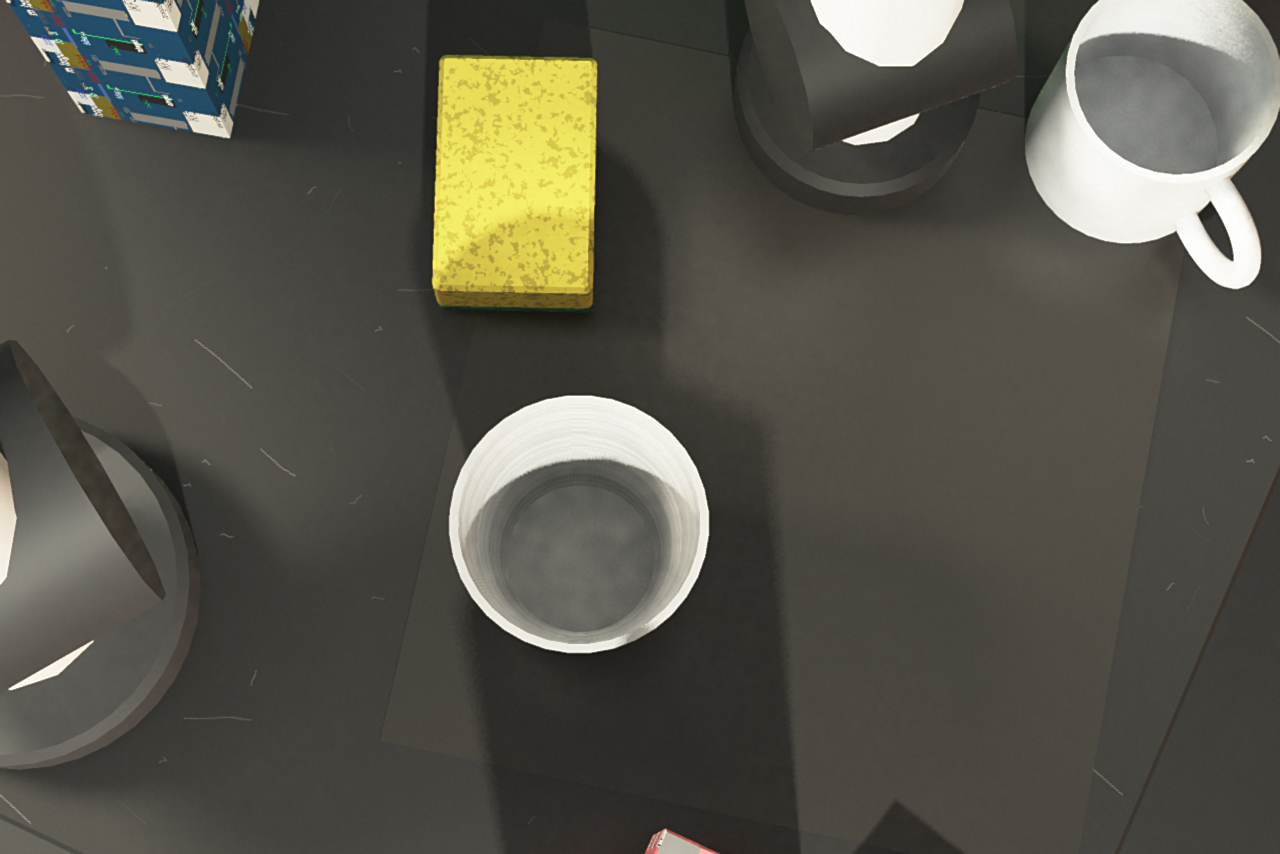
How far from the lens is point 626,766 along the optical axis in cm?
93.9

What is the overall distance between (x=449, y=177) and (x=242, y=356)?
0.362 ft

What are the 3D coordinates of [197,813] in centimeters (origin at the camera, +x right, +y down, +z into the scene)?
(-16.9, 14.8, 93.3)

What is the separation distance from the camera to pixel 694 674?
94.6cm

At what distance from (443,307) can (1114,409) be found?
0.269 meters

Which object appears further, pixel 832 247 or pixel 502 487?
pixel 832 247

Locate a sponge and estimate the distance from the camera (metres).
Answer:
(515, 183), 0.943 metres

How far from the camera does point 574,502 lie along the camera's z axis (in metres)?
0.953

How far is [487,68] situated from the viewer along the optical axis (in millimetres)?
951

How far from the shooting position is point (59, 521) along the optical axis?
78.0 centimetres

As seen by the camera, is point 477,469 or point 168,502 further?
point 168,502

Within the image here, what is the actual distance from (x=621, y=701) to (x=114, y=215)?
280 millimetres

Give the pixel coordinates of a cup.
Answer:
(579, 524)

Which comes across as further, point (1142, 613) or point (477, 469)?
point (1142, 613)

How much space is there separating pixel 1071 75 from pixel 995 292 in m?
0.108

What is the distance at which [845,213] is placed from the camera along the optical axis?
97.4cm

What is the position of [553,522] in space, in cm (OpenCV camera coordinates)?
(-3.4, 3.7, 95.1)

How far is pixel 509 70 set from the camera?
0.951 m

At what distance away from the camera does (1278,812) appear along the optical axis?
1658 mm
